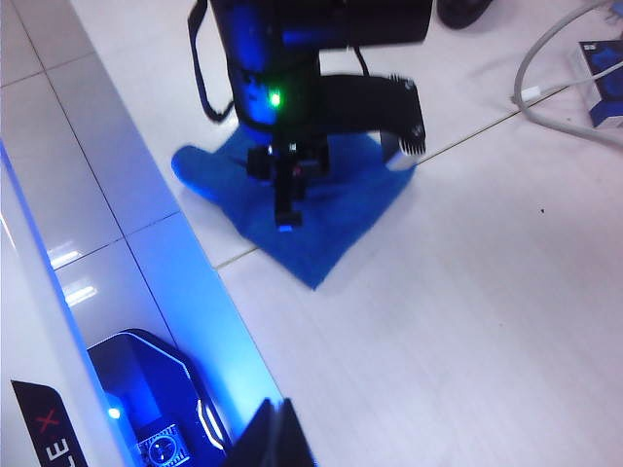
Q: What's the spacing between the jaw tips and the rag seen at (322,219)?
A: Something like 11.6in.
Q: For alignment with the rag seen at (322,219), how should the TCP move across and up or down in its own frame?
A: Go 0.3in right and 4.3in down.
